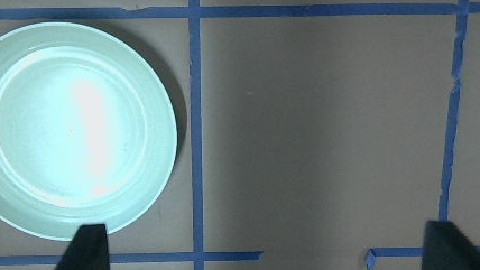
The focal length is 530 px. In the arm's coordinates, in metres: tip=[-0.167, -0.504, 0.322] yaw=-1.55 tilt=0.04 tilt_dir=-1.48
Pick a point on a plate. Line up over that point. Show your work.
Plate: pixel (64, 133)
Going straight down, the gripper lands at: (233, 80)
Offset right in the image ≈ -0.156 m
Offset up in the image ≈ -0.047 m
Image right, in the arm's axes = (cos(yaw), sin(yaw)) = (cos(-1.55), sin(-1.55)) = (0.021, -1.000)
Image up, in the arm's axes = (-sin(yaw), cos(yaw)) = (1.000, 0.021)
Move = offset right · image right + offset up · image up = -0.156 · (0.021, -1.000) + (-0.047) · (1.000, 0.021) = (-0.050, 0.155) m
Target = tip + move = (-0.167, -0.504) + (-0.050, 0.155) = (-0.217, -0.349) m
Length of the move = √((-0.050)² + 0.155²) = 0.163 m
Lined up before the move (within 0.02 m)? 0.163 ≥ 0.02, so no
